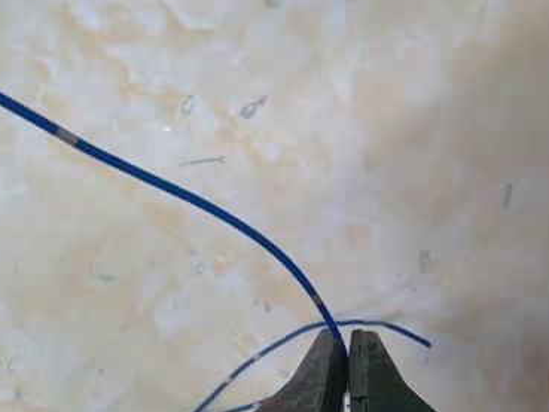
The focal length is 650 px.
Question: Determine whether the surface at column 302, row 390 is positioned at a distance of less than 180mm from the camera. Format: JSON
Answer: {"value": true}

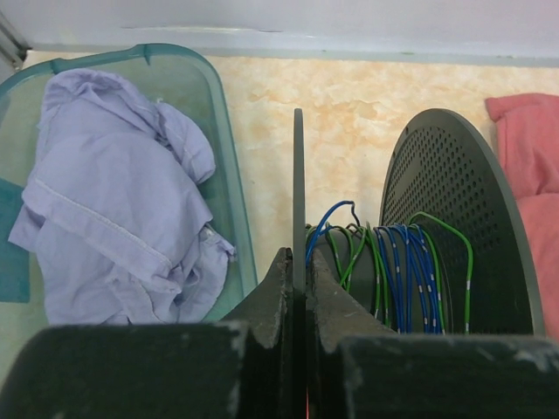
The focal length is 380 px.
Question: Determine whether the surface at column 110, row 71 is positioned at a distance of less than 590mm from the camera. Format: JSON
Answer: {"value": true}

